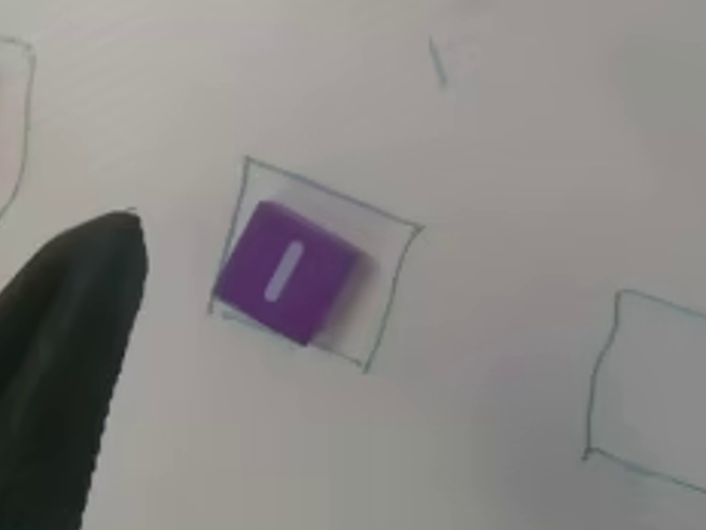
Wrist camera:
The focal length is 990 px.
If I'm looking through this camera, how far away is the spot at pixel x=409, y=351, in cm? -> 28.2 centimetres
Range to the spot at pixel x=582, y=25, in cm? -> 27.0 centimetres
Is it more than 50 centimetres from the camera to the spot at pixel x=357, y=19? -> no
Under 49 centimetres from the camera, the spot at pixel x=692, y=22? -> yes
